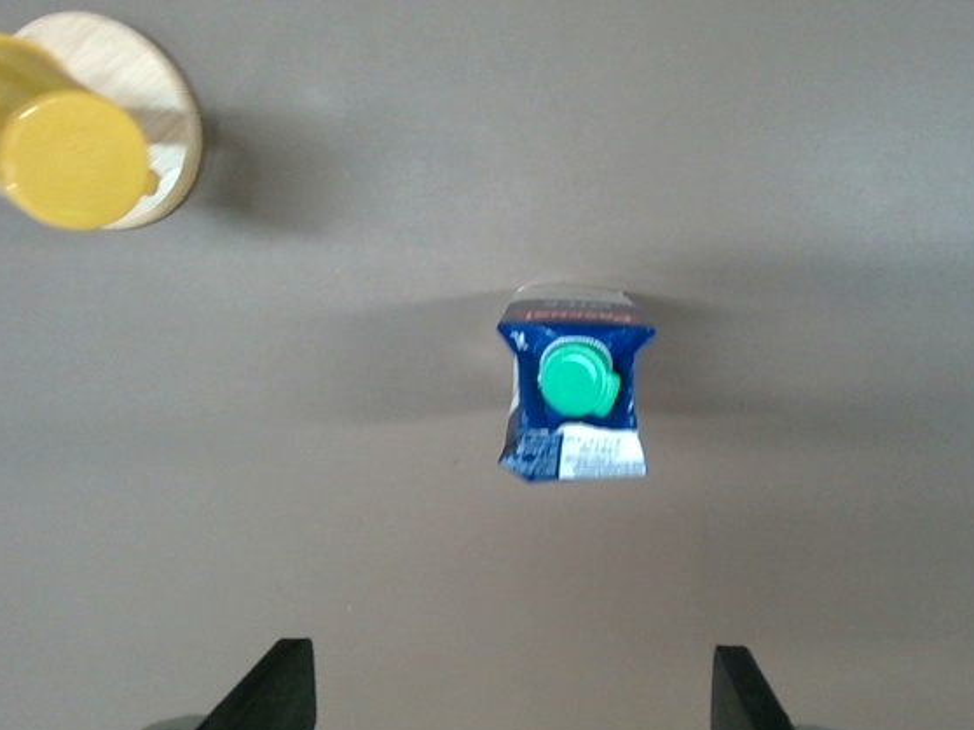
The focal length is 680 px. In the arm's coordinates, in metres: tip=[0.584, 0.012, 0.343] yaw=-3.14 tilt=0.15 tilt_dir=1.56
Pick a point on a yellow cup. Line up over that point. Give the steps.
Yellow cup: at (68, 149)
Spot straight below the gripper: (543, 400)
Offset right in the image ~ -0.218 m
Offset up in the image ~ 0.155 m
Image right, in the arm's axes = (cos(yaw), sin(yaw)) = (cos(-3.14), sin(-3.14)) = (-1.000, -0.002)
Image up, in the arm's axes = (-sin(yaw), cos(yaw)) = (0.002, -1.000)
Move = offset right * image right + offset up * image up = -0.218 * (-1.000, -0.002) + 0.155 * (0.002, -1.000) = (0.218, -0.155) m
New position = tip + move = (0.584, 0.012) + (0.218, -0.155) = (0.802, -0.143) m
Length of the move = sqrt(0.218**2 + (-0.155)**2) = 0.267 m
Lined up before the move (within 0.02 m)? 0.267 >= 0.02, so no
